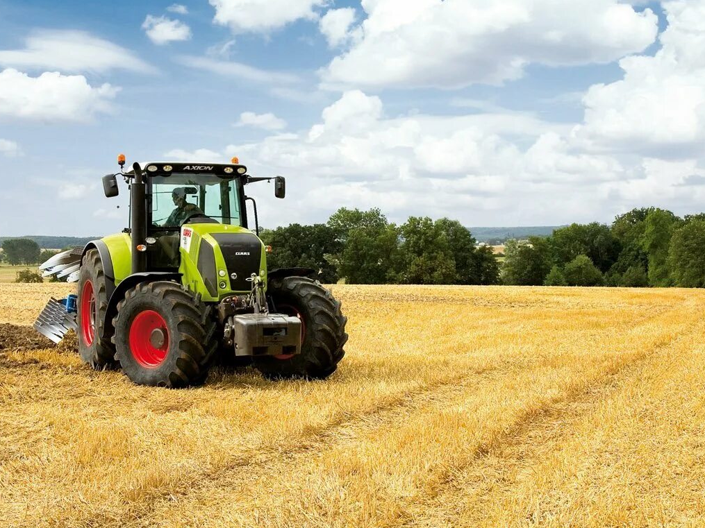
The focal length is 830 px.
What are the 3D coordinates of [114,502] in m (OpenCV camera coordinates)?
(-1.58, 1.59, 5.48)

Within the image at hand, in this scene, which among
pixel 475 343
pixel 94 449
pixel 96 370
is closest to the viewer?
pixel 94 449

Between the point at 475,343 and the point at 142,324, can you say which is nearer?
the point at 142,324

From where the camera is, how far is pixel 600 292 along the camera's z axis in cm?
3189

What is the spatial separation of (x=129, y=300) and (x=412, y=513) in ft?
19.1

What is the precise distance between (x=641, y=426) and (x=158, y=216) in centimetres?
647

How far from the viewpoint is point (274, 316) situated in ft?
32.3

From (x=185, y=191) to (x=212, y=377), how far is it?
2460mm

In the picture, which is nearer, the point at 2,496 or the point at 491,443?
the point at 2,496

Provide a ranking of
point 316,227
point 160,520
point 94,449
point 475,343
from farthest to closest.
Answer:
1. point 316,227
2. point 475,343
3. point 94,449
4. point 160,520

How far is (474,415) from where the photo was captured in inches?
320

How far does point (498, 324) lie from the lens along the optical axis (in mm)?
18729

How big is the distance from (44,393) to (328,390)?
10.6 feet

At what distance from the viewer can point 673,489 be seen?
19.1 feet

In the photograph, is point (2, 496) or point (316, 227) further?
point (316, 227)

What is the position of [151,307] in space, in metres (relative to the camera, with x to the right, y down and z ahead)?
(-2.39, 0.52, 9.88)

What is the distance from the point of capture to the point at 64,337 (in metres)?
13.5

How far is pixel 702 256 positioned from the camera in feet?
233

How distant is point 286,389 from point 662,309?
1723 cm

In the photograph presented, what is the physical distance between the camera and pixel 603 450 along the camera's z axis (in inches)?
271

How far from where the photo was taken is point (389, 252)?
70.0 meters

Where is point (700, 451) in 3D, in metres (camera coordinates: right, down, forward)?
(2.90, 1.56, 6.87)

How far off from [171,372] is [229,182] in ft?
9.32
